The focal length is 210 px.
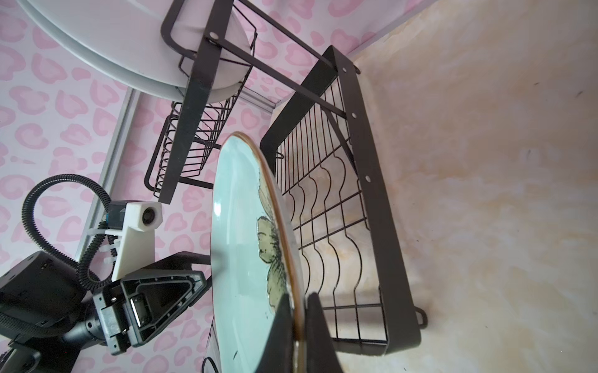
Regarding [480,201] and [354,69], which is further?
[354,69]

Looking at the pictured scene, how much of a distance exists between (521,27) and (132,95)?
77.9 centimetres

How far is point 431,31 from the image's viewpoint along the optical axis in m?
0.28

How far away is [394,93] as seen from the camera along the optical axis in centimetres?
30.5

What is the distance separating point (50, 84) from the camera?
0.52 metres

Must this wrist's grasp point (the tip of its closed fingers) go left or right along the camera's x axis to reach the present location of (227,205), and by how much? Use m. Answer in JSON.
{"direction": "left", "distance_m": 0.064}

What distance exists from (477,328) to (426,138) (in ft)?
0.59

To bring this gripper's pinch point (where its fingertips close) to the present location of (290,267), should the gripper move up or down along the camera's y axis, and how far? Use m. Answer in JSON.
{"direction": "up", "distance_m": 0.021}

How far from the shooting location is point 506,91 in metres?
0.20

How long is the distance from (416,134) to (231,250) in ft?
0.82

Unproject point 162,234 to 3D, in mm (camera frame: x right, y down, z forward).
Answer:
(-429, 141, 666)

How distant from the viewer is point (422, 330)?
0.676 feet

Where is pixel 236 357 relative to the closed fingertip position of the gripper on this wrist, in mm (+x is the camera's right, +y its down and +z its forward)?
(-51, 82, 79)

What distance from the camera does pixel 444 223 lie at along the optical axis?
21.2 centimetres

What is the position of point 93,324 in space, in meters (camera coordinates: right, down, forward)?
(-0.229, 0.144, 0.234)

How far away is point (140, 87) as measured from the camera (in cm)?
17.7

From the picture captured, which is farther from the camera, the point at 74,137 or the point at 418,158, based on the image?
the point at 74,137

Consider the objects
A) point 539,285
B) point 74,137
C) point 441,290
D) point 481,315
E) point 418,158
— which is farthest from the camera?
point 74,137

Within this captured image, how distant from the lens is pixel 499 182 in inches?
7.27

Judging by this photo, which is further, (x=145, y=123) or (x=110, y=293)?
(x=145, y=123)

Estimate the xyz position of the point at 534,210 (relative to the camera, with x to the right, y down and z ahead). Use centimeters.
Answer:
(18.6, 1.7, 16.3)

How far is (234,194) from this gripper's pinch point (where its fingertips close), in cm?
10.8

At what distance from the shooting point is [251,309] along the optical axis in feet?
0.54

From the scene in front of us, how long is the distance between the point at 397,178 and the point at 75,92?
79.5 cm

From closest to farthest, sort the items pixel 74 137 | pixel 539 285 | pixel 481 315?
1. pixel 539 285
2. pixel 481 315
3. pixel 74 137

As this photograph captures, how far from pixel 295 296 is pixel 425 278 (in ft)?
0.65

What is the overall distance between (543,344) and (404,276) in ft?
0.30
